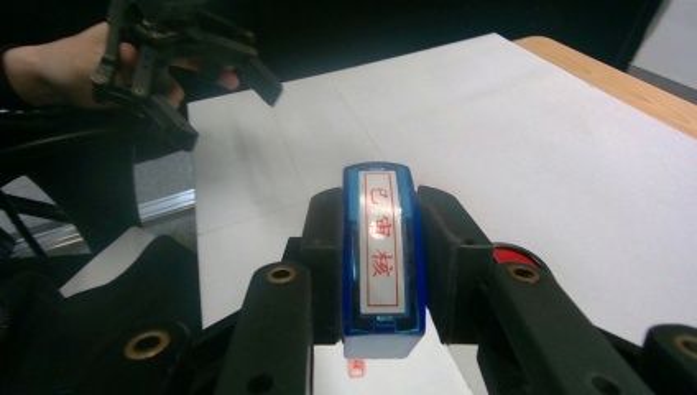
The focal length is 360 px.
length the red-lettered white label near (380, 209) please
3.7 cm
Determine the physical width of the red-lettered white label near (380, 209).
1.0 cm
